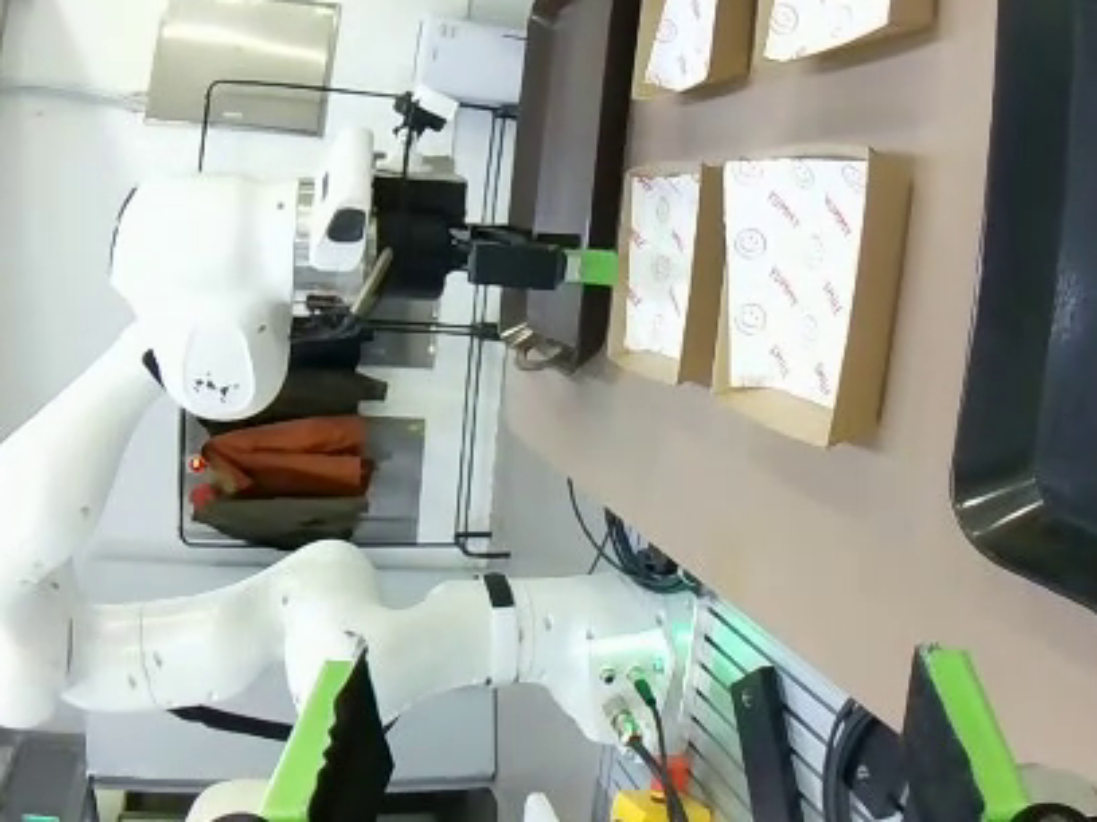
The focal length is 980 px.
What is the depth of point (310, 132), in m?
4.09
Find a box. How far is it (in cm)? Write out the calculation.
Position in the image: (848, 420)
Endpoints: (805, 441), (817, 148)
Size in pixels = sqrt((817 - 805)^2 + (441 - 148)^2) = 293 px
Physical size ≈ 15.1 cm
Depth = focal length * physical size / size in pixels = 980 * 15.1 / 293 = 50.5 cm
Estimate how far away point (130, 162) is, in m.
3.84
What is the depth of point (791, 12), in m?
0.52
